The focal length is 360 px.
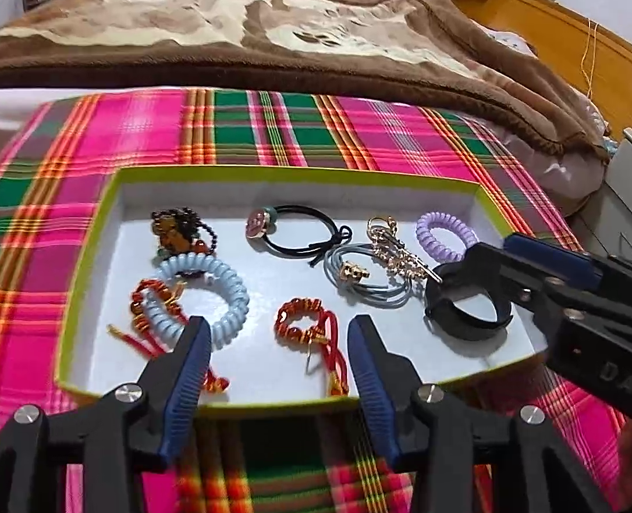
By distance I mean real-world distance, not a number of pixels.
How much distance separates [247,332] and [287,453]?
67 mm

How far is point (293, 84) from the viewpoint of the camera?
0.489 meters

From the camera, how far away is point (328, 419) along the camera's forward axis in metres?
0.165

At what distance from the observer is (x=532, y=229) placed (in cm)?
30.9

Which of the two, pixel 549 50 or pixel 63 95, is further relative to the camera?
pixel 549 50

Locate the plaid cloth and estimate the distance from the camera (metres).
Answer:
(9, 239), 0.180 metres

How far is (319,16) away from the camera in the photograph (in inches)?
40.72

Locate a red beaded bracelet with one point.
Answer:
(303, 323)

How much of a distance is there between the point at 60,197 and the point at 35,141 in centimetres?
10.4

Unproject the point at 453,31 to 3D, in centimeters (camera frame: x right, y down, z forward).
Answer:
(57.7, -87.4, 114.6)

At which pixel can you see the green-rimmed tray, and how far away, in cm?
(92,239), 16.7 cm

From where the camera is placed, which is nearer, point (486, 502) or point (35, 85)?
point (486, 502)

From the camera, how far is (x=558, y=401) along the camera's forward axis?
0.191 m

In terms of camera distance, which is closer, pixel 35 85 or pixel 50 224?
pixel 50 224

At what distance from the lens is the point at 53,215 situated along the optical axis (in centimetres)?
20.4

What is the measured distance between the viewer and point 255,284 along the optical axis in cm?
20.5

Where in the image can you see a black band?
(467, 323)

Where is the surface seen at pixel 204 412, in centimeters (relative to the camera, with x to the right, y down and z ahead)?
(-4.5, 6.6, 13.5)

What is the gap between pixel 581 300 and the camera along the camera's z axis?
100mm

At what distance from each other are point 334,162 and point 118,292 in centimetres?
20.8

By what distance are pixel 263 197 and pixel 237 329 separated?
0.099 meters
